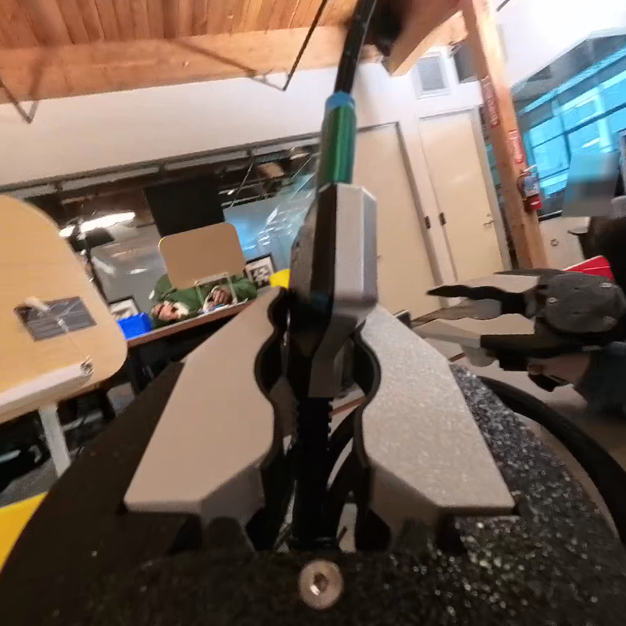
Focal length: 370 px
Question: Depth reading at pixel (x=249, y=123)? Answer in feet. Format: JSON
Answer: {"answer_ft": 13.1}

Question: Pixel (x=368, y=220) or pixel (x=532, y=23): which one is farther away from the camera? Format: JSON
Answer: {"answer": "pixel (x=532, y=23)"}

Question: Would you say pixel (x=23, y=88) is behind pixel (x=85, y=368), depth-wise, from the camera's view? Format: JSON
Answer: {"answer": true}

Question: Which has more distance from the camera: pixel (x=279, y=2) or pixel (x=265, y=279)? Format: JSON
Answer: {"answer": "pixel (x=279, y=2)"}

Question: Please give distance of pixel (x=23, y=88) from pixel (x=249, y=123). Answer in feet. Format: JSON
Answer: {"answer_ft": 6.4}

